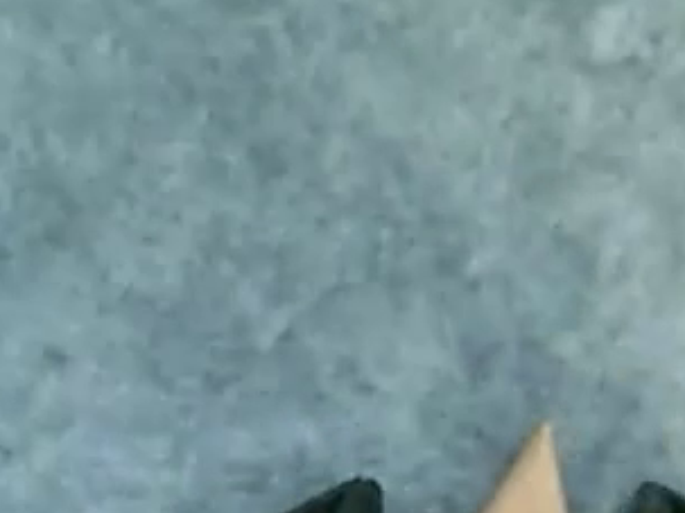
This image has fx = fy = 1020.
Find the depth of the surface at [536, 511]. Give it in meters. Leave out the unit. 0.116
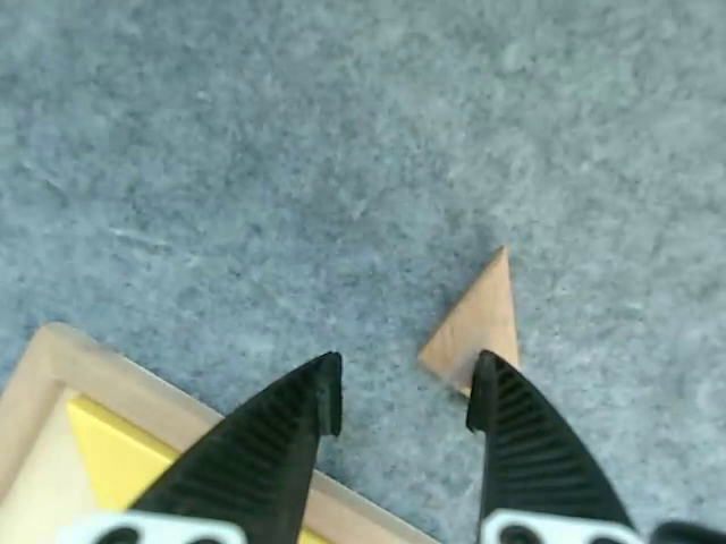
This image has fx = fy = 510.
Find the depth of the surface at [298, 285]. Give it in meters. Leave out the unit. 0.132
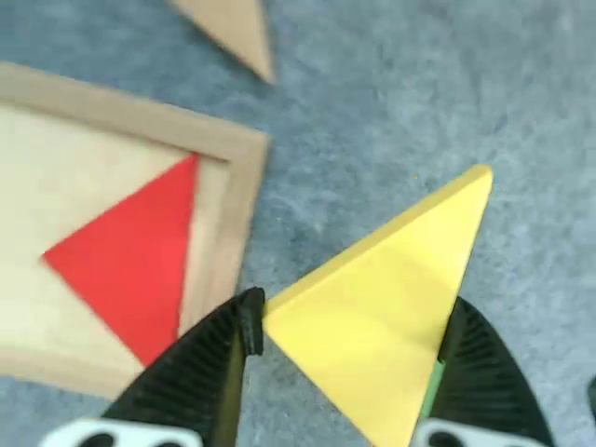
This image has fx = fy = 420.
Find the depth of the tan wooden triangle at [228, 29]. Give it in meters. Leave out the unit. 0.120
